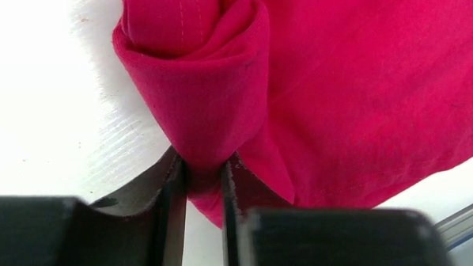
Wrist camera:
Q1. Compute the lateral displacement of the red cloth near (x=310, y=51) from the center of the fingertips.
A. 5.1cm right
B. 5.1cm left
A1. A.

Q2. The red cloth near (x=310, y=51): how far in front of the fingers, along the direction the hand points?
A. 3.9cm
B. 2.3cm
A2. A.

